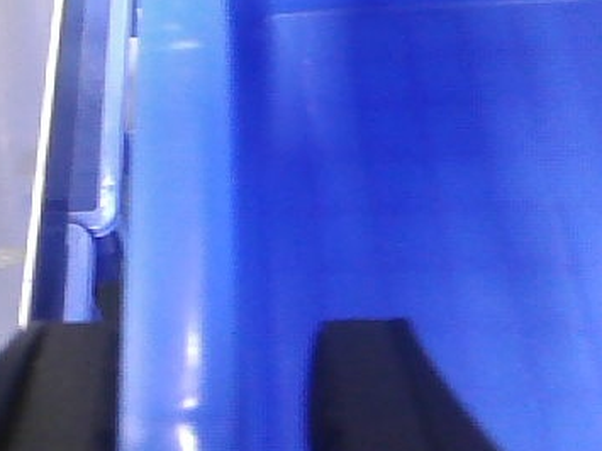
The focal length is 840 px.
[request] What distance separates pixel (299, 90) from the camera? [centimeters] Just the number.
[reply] 33.1
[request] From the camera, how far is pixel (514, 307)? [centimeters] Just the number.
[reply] 28.4
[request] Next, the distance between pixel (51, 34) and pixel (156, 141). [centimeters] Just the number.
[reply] 22.2
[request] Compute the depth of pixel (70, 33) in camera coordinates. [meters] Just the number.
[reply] 0.354
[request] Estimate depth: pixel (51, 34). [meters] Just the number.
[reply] 0.337
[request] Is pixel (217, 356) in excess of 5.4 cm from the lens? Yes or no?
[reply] Yes.
